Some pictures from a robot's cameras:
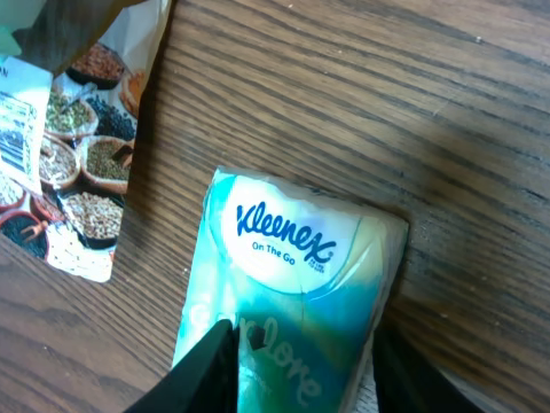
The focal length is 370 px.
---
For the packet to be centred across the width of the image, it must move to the right.
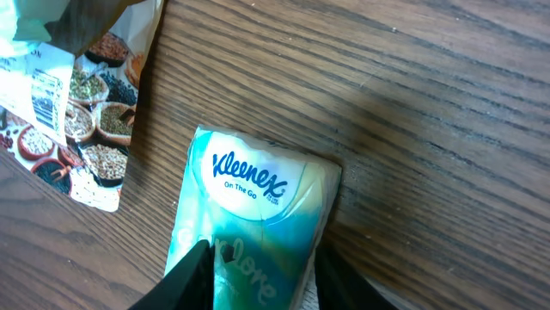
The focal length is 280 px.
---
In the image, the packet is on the left.
